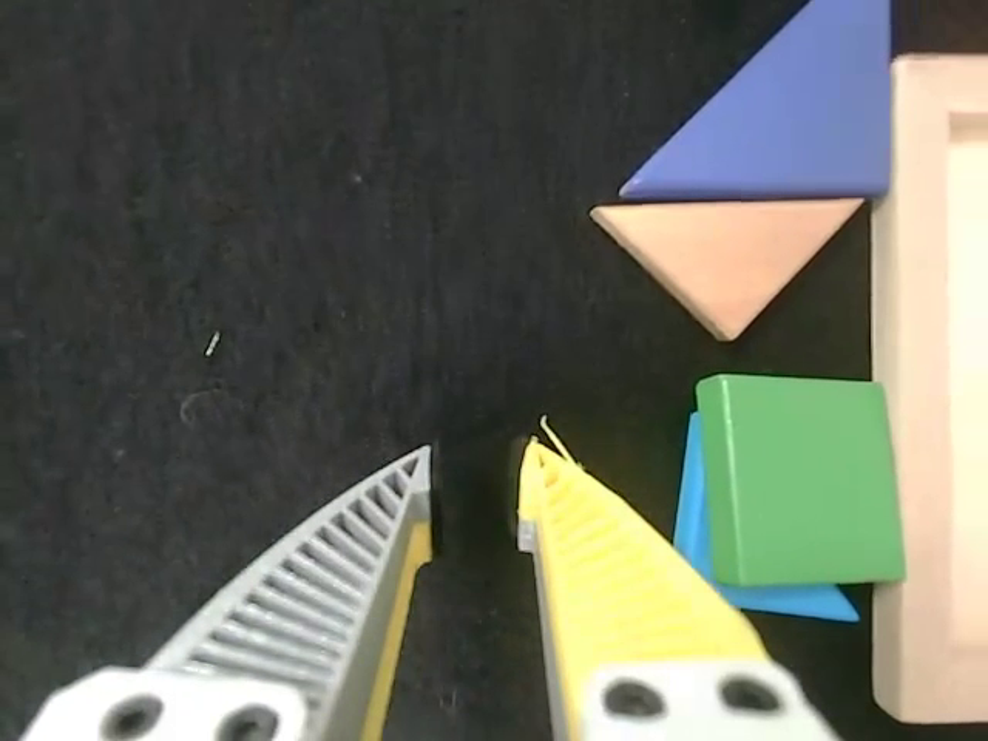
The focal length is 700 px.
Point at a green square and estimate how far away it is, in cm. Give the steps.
Position in the image: (795, 480)
Edges: (791, 377), (809, 586)
Apparent size = sqrt((809 - 791)^2 + (586 - 377)^2) = 210 px
Actual size: about 3.6 cm
Depth = focal length * actual size / apparent size = 700 * 3.6 / 210 = 12.0 cm
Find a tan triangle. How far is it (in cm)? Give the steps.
Position in the image: (726, 255)
Edges: (726, 203), (730, 340)
Apparent size = sqrt((730 - 726)^2 + (340 - 203)^2) = 137 px
Actual size: about 2.4 cm
Depth = focal length * actual size / apparent size = 700 * 2.4 / 137 = 12.3 cm
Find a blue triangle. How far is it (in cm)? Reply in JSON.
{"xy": [795, 125], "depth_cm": 12.7}
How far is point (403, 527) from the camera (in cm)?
10.7
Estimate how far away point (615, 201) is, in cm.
13.3
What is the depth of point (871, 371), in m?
0.133
